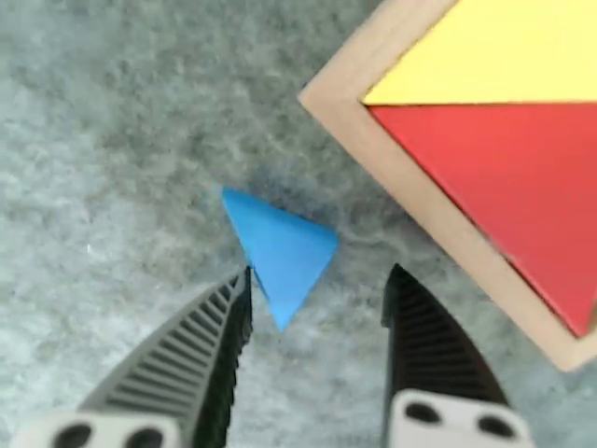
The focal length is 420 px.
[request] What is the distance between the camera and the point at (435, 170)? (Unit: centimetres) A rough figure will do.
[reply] 10
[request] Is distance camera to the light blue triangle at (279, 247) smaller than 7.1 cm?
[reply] no
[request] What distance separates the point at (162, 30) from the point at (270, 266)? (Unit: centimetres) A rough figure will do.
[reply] 6
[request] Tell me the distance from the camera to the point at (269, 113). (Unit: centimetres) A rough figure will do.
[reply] 10
